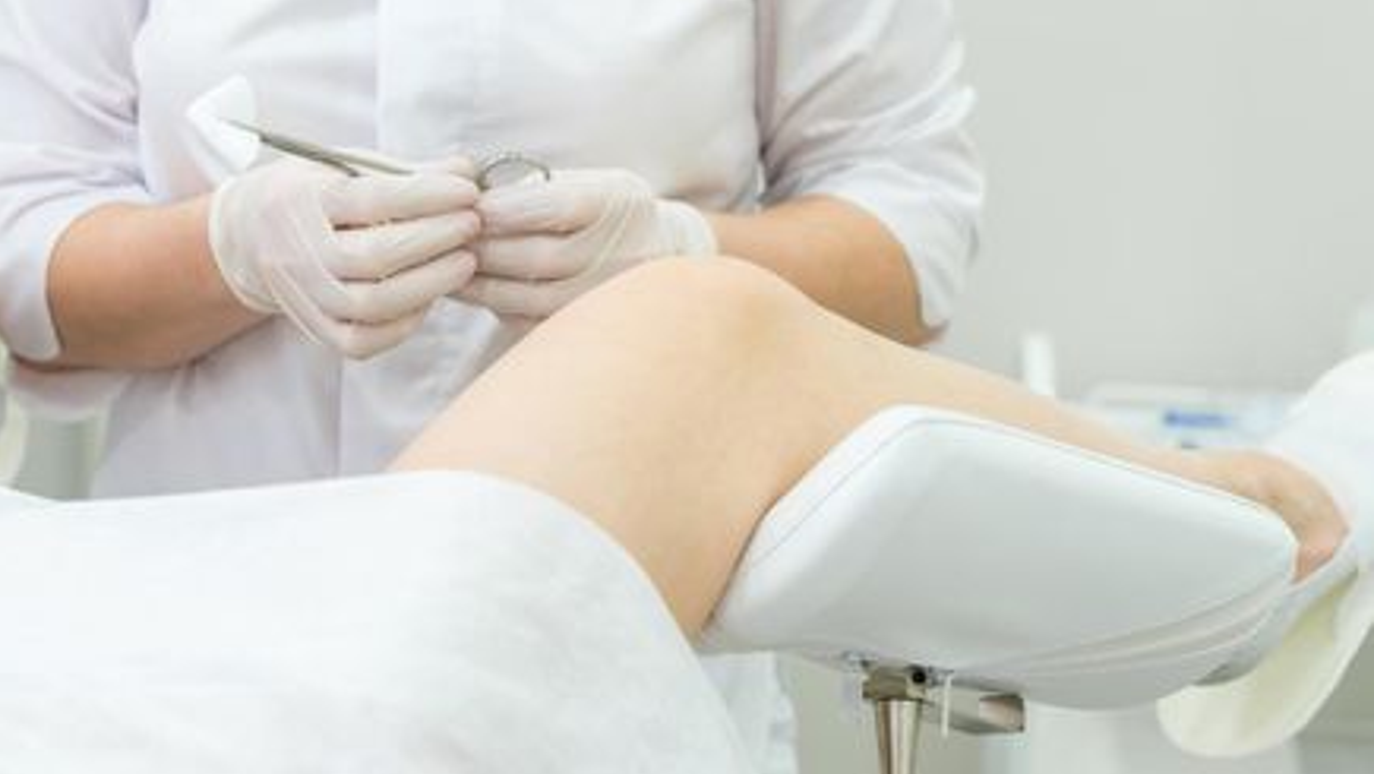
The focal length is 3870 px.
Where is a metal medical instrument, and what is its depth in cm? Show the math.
Position in the image: (390, 165)
Opposite edges: (225, 121), (548, 175)
Apparent span = √((548 - 225)² + (175 - 121)²) = 327 px
True span ≈ 15.5 cm
Depth = focal length · true span / apparent span = 3870 · 15.5 / 327 = 183.4 cm
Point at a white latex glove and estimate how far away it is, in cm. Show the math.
Position in the image: (345, 247)
Opposite edges: (213, 238), (475, 257)
Apparent span = √((475 - 213)² + (257 - 238)²) = 263 px
True span ≈ 11.8 cm
Depth = focal length · true span / apparent span = 3870 · 11.8 / 263 = 173.6 cm
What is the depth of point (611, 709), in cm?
140.5
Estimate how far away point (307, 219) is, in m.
1.737
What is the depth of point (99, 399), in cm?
196.1
